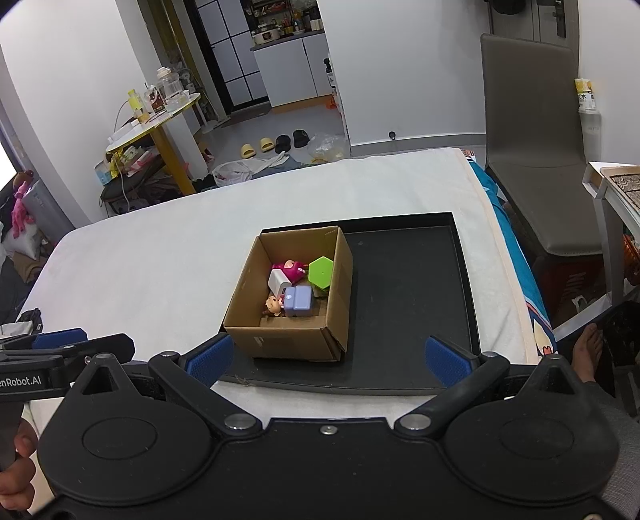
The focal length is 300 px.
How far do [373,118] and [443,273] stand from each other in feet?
4.518

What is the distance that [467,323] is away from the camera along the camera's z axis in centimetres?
42.0

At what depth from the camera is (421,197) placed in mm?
639

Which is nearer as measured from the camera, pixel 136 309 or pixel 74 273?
pixel 136 309

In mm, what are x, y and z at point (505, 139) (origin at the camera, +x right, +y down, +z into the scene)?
(518, -371, 717)

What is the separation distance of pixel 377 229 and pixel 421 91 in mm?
1272

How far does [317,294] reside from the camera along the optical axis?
482 millimetres

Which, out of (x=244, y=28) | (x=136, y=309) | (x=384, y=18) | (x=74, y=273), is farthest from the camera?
(x=244, y=28)

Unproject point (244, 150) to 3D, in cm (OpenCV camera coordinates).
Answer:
(-63.8, -85.4, 204.6)

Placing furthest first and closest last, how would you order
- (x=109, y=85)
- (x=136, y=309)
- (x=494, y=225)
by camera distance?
(x=109, y=85)
(x=136, y=309)
(x=494, y=225)

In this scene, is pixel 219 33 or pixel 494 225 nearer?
pixel 494 225

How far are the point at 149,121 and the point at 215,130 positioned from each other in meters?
1.902

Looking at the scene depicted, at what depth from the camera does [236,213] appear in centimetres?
76.6

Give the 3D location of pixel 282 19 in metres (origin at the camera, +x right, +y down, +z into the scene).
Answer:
(-0.459, -2.357, 2.123)

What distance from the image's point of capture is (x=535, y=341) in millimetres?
359

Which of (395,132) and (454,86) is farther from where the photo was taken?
(395,132)

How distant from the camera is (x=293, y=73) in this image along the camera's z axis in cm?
231.3

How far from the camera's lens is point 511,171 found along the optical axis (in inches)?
27.11

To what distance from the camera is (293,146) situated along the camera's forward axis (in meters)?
2.003

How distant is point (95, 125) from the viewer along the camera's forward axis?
135.3 centimetres

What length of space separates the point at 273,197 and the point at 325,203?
16.2 centimetres

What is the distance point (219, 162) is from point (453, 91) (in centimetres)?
173.7

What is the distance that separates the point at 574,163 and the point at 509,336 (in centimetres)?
73.7
